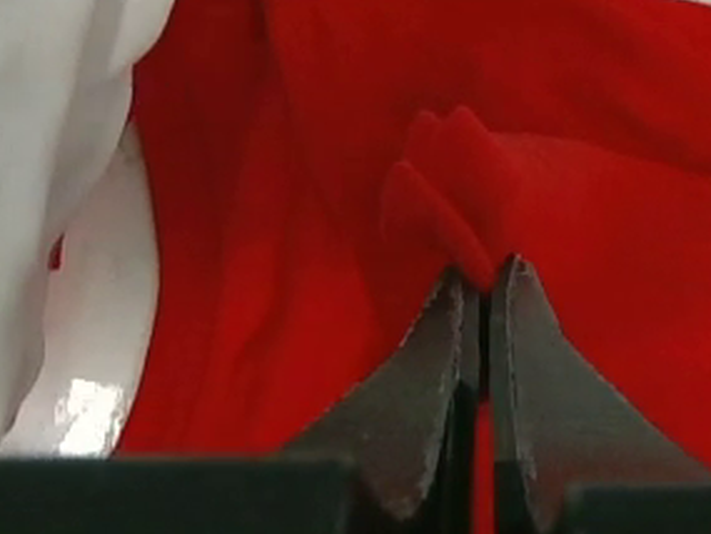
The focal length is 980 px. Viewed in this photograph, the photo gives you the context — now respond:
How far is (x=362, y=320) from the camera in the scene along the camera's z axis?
298 mm

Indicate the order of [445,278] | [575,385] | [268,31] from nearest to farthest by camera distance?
[575,385] → [445,278] → [268,31]

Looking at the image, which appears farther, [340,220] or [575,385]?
[340,220]

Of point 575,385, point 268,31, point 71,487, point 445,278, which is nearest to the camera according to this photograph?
point 71,487

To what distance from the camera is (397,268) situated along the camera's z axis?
0.29 metres

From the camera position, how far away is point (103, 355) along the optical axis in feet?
0.98

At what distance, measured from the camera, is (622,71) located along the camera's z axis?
0.30m

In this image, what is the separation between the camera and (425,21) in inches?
11.92

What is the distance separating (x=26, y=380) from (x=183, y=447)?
11.5cm

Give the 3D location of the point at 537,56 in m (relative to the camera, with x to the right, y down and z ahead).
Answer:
(0.058, -0.068, 0.306)

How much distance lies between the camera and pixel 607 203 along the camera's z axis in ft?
0.98

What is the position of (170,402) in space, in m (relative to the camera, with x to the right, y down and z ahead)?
(-0.051, 0.038, 0.292)

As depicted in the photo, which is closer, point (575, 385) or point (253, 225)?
point (575, 385)

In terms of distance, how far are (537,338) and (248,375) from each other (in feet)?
0.63

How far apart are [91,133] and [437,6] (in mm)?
150

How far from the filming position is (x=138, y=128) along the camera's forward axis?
0.30 m

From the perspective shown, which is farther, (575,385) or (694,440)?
(694,440)

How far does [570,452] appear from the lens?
79mm

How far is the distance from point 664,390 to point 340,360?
99mm

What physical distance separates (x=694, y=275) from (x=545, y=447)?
233 mm

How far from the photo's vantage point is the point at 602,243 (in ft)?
0.97

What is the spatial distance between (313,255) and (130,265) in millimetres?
53

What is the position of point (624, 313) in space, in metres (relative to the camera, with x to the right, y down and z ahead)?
(0.081, 0.014, 0.290)
